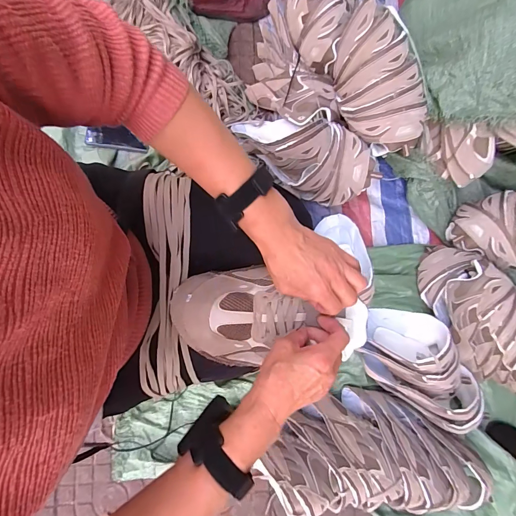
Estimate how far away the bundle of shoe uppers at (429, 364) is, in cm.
74.7
